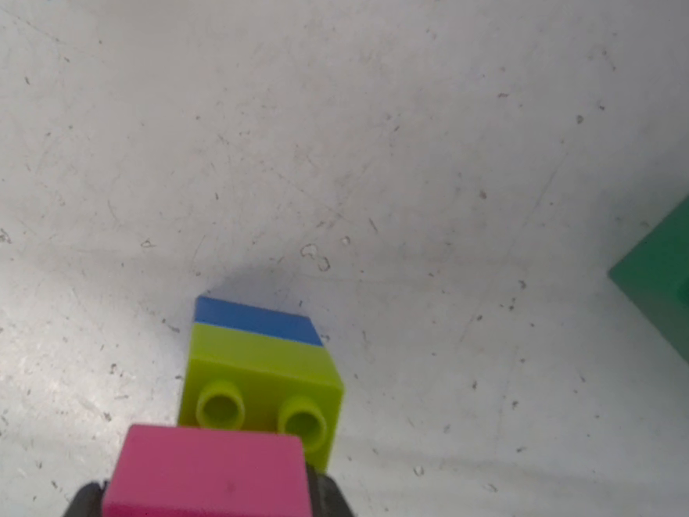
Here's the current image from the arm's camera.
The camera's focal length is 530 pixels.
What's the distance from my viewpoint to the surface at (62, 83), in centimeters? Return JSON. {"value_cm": 12}
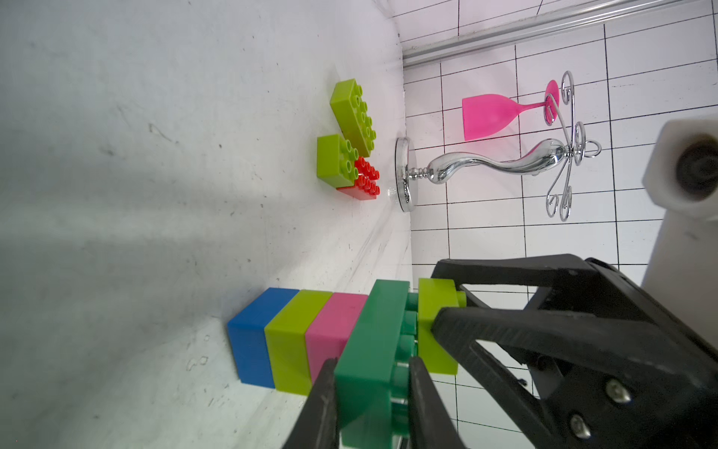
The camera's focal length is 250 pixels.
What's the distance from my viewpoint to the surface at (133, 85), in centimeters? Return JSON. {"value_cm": 8}
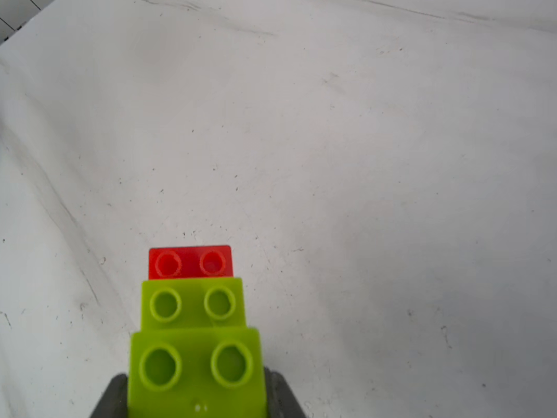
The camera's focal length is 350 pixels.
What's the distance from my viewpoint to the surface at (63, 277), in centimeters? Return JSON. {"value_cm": 28}
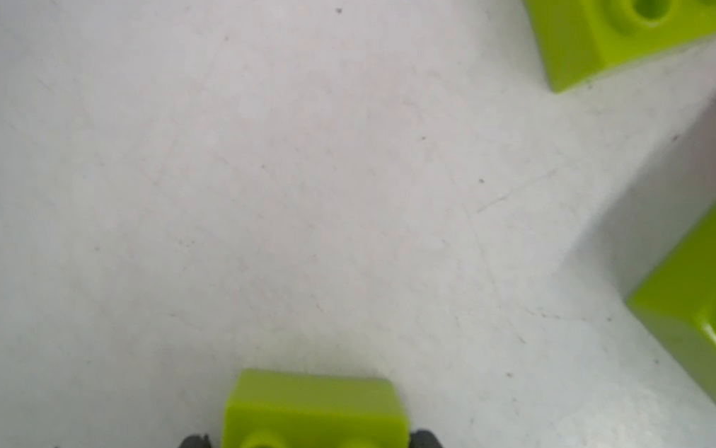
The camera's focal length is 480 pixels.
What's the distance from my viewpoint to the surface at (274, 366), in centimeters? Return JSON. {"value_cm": 9}
